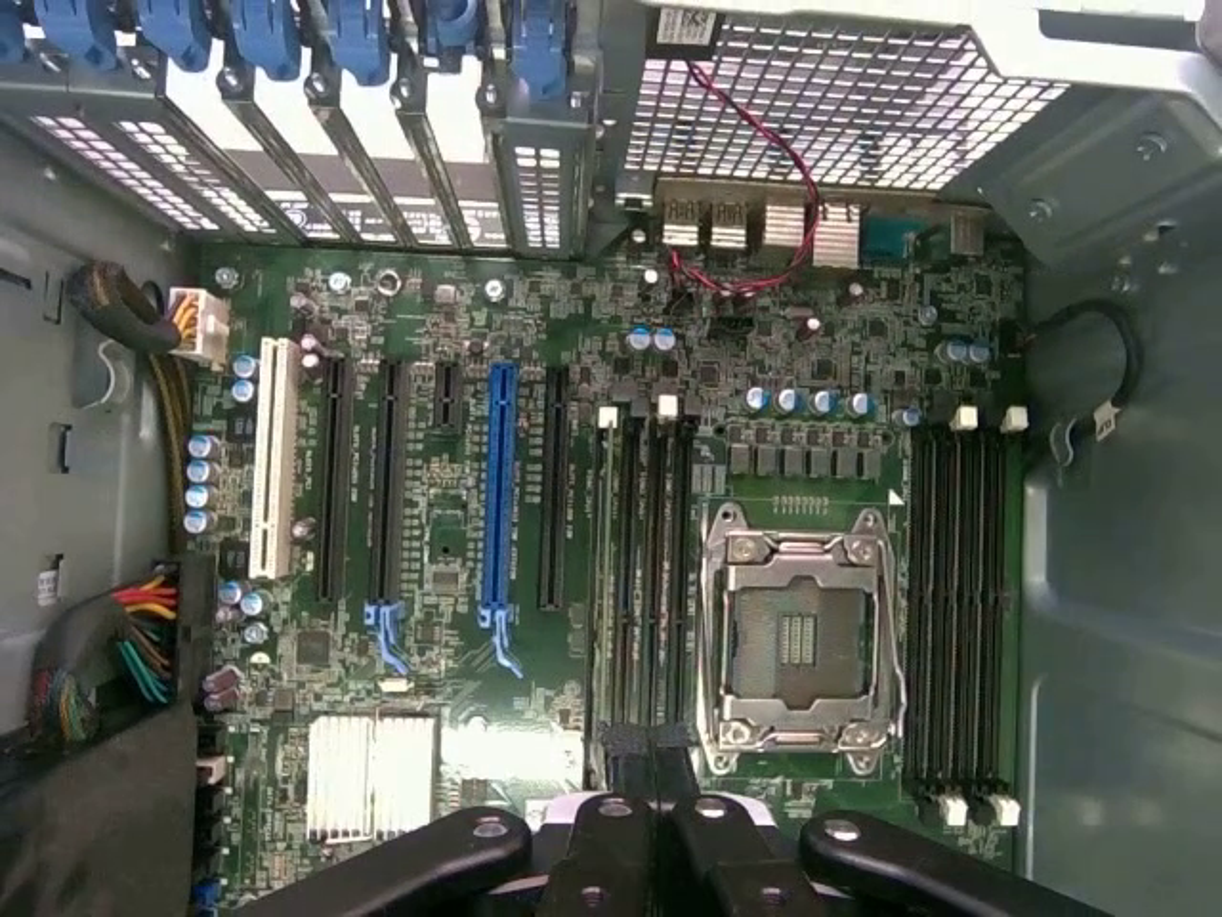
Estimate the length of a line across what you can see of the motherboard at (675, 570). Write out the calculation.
Actual size ≈ 30.8 cm
Edges: (220, 575), (1017, 567)
Size in pixels = √((1017 - 220)² + (575 - 567)²) = 797 px
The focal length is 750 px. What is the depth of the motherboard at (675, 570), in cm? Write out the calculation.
Depth = focal length × actual size / size in pixels = 750 × 30.8 / 797 = 29.0 cm
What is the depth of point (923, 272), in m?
0.301
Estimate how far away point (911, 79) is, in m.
0.193
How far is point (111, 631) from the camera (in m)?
0.224
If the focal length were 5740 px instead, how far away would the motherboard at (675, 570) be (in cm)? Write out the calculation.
Depth = focal length × actual size / size in pixels = 5740 × 30.8 / 797 = 221.8 cm
